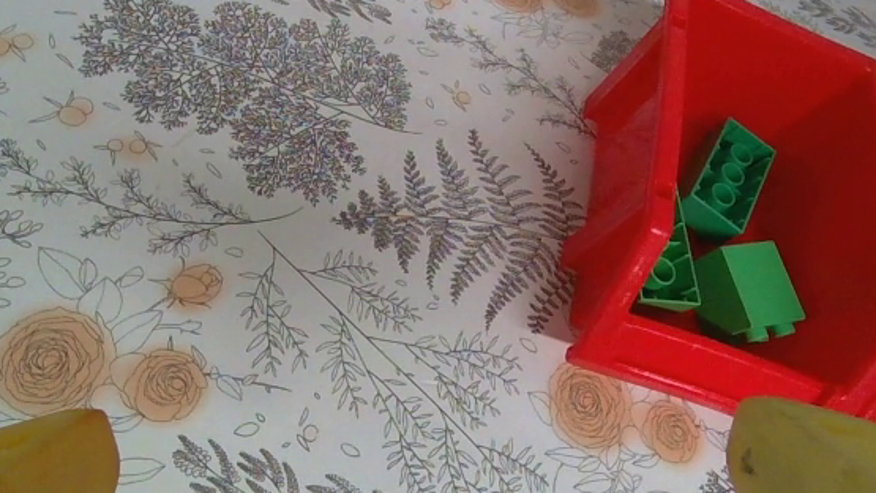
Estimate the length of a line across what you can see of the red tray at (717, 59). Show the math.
True size: about 18.2 cm
Edge pixels: (729, 410), (767, 14)
Apparent size = sqrt((767 - 729)^2 + (410 - 14)^2) = 398 px
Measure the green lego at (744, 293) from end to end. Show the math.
True size: about 4.4 cm
Edge pixels: (732, 246), (758, 342)
Apparent size = sqrt((758 - 732)^2 + (342 - 246)^2) = 99 px
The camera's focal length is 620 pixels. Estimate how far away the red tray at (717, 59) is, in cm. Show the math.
Depth = focal length * true size / apparent size = 620 * 18.2 / 398 = 28.4 cm
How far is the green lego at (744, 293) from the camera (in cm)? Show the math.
Depth = focal length * true size / apparent size = 620 * 4.4 / 99 = 27.6 cm
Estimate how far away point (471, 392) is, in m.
0.258
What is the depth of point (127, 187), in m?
0.256
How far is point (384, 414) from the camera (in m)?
0.245
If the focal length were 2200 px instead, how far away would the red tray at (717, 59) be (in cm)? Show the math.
Depth = focal length * true size / apparent size = 2200 * 18.2 / 398 = 100.6 cm
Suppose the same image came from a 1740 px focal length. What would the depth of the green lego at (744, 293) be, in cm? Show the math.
Depth = focal length * true size / apparent size = 1740 * 4.4 / 99 = 77.3 cm
